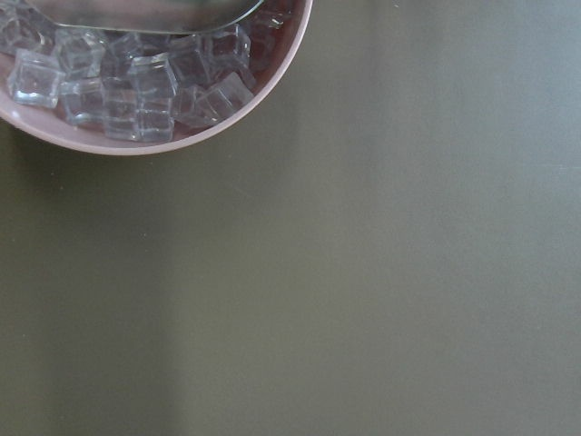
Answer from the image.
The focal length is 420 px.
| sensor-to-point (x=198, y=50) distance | 0.251 m |
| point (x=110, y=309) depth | 0.304 m |
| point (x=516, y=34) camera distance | 0.339 m |
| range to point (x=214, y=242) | 0.312 m |
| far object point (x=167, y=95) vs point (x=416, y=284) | point (x=416, y=284) |
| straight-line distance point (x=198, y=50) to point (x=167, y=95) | 0.033 m |
